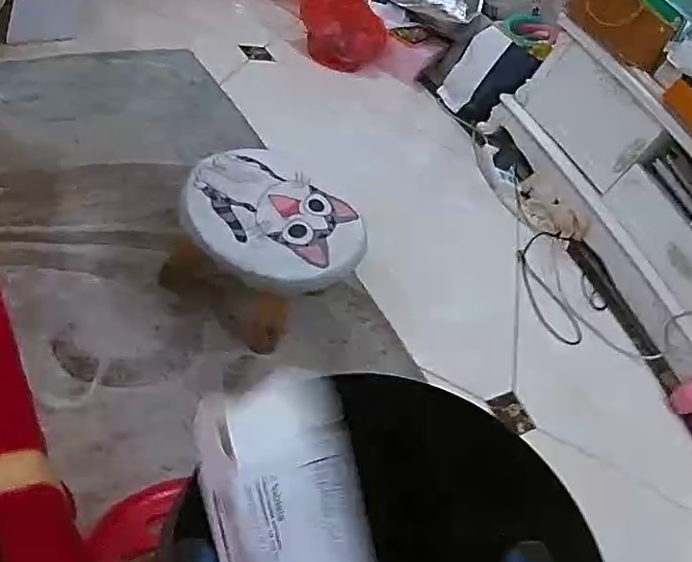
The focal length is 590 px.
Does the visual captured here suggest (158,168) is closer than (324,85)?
Yes

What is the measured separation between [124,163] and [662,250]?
1.229m

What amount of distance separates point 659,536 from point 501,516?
0.946 m

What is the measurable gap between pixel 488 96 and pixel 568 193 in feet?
1.333

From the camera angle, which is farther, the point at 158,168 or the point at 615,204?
the point at 615,204

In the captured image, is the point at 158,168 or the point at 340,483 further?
the point at 158,168

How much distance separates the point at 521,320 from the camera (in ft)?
3.952

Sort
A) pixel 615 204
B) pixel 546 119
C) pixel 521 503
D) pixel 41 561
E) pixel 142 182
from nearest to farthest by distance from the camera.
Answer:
pixel 41 561 → pixel 521 503 → pixel 142 182 → pixel 615 204 → pixel 546 119

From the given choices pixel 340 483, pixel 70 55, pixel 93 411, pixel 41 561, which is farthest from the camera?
pixel 70 55

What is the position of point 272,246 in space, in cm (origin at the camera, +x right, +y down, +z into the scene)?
(-9.4, -4.6, 76.9)

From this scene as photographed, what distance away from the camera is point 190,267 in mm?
864

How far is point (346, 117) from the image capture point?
1.464 meters

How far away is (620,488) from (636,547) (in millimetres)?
123

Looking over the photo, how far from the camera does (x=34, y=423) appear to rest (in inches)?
6.97

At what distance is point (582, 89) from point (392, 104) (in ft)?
1.721

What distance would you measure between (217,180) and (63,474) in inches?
17.24

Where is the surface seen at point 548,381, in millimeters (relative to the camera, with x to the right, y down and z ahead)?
(399, 188, 1114)

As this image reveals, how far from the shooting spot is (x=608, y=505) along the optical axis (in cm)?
96.3

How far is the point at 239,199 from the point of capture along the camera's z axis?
803mm

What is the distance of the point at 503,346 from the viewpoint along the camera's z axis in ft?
3.675

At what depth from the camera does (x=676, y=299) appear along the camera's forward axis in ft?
4.332

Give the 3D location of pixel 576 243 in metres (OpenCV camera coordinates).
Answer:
(0.606, -0.118, 1.503)

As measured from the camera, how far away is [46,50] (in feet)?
3.839
